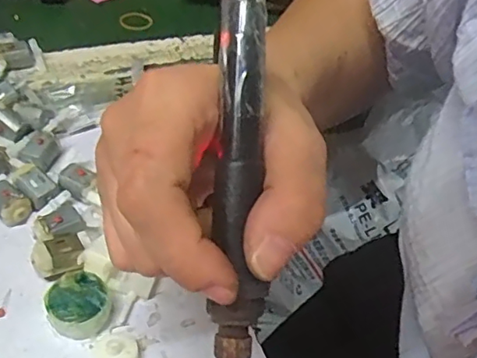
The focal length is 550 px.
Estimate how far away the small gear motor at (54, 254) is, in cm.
31.0
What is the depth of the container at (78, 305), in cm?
29.2
